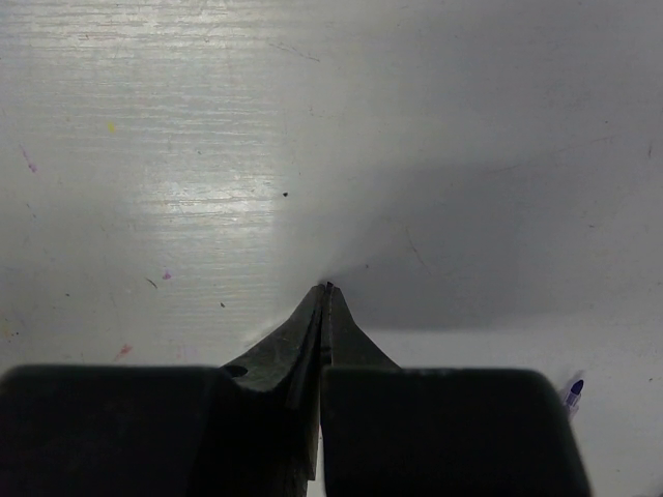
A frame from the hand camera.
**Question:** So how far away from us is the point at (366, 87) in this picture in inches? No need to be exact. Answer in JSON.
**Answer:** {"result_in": 5}

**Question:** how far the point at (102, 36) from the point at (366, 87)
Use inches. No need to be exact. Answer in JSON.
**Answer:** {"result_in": 3}

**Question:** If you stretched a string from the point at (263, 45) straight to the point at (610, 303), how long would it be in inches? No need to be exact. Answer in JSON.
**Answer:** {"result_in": 6}

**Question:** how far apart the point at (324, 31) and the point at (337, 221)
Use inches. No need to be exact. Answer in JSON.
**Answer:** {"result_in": 2}

